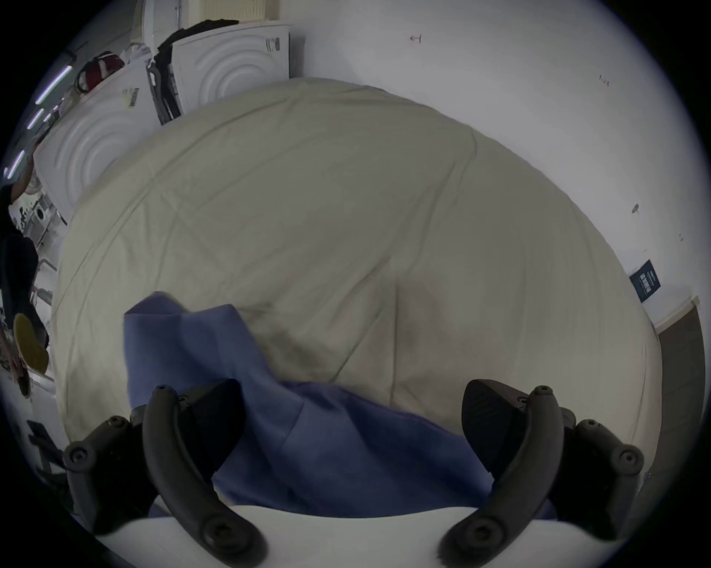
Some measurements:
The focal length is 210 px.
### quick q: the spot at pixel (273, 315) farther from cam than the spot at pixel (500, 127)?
Nope

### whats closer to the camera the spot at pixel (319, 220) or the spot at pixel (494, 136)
The spot at pixel (319, 220)

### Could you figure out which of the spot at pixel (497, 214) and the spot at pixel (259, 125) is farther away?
The spot at pixel (259, 125)

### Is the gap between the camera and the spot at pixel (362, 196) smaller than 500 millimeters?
Yep

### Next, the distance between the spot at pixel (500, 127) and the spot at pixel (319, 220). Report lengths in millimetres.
Roughly 762 millimeters

